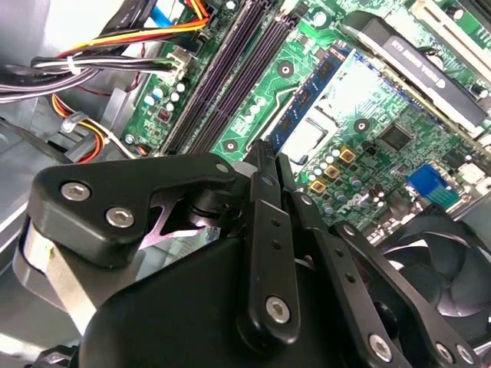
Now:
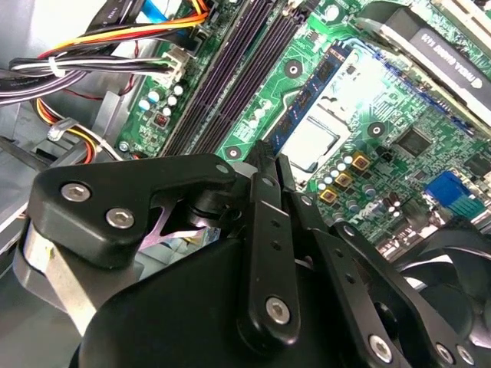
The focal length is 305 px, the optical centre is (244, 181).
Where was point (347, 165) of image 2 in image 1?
[335, 158]
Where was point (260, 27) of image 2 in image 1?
[255, 31]
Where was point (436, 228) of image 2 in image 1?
[414, 215]
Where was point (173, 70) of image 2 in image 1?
[176, 69]
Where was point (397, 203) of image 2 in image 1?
[381, 194]
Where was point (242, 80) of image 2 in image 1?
[239, 78]
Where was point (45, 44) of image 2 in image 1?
[58, 43]
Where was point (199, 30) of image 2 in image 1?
[200, 33]
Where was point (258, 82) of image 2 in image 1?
[254, 81]
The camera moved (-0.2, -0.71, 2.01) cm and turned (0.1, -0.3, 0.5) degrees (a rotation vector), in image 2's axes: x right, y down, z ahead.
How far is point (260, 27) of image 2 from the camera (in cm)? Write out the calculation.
Same point in image 1: (255, 31)
Lens distortion: small
Corrected for the turn = (255, 31) rotated by (-0.1, 0.3, -0.5) degrees = (255, 32)
Parallax in x = 255 - 260 = -5 px, too small to triangulate
Depth by eye ≈ 18.4 cm
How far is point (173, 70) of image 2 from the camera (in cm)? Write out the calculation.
Same point in image 1: (176, 69)
Lens distortion: small
Corrected for the turn = (176, 69) rotated by (-0.1, 0.3, -0.5) degrees = (177, 70)
Parallax in x = 177 - 173 = 4 px, too small to triangulate
Depth by eye ≈ 18.3 cm
